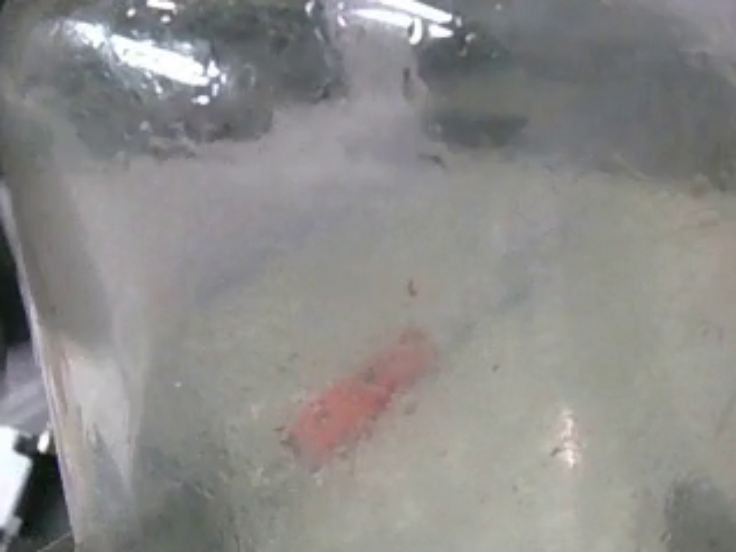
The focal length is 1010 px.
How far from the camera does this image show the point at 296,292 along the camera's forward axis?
67 millimetres

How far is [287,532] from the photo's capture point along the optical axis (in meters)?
0.074

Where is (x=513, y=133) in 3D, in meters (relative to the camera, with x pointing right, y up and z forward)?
(0.009, 0.009, 0.063)

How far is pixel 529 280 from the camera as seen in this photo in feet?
0.216

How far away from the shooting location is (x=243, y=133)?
2.54 inches

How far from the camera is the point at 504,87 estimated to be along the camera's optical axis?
6.2 cm

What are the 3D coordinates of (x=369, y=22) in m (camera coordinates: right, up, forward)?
(0.000, 0.015, 0.063)

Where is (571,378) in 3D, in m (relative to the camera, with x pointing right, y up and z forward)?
(0.014, -0.007, 0.069)

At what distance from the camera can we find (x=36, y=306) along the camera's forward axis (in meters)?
0.080

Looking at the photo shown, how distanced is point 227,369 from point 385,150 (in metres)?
0.019

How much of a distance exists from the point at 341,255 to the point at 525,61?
1.7 cm

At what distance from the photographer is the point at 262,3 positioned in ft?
0.214

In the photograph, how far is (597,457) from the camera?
7.1cm

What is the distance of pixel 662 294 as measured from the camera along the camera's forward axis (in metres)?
0.068
